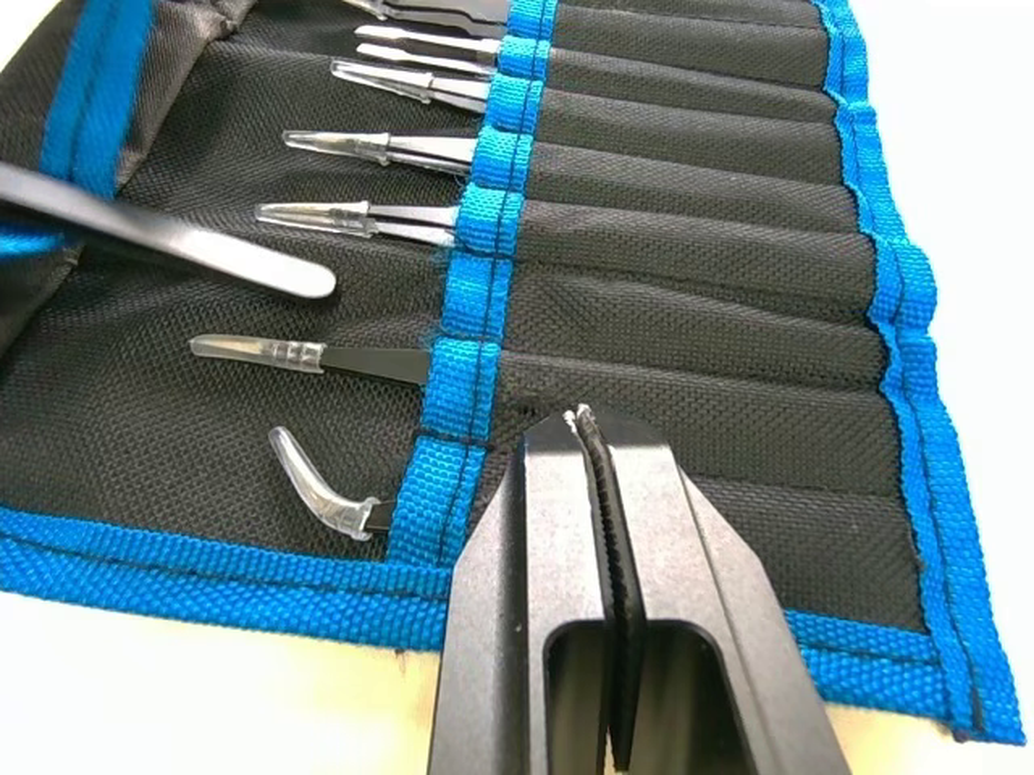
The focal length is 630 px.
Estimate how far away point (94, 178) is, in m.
0.114
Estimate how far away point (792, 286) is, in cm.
11.3
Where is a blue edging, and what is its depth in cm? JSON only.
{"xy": [954, 582], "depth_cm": 8.8}
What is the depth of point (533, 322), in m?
0.111
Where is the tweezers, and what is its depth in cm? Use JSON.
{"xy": [361, 218], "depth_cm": 11.9}
